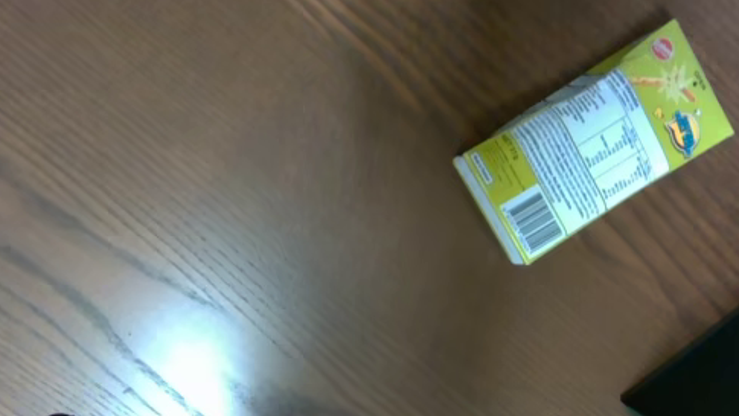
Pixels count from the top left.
Find the true width of the carton. Give it in millimetres.

77

What is the maximum extent of the carton? Give it in millimetres.

152

